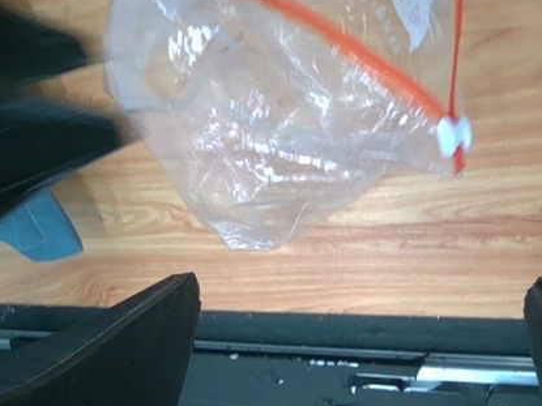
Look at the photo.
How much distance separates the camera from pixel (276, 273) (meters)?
It's 0.437 meters away.
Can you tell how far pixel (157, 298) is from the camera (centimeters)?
I'd say 12.9 centimeters.
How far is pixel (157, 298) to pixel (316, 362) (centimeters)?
Around 33.1 centimeters.
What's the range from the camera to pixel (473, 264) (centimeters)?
I'd estimate 36.4 centimeters.
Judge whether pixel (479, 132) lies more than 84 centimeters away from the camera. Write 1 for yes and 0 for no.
0
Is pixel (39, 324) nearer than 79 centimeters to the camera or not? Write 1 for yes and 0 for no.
1
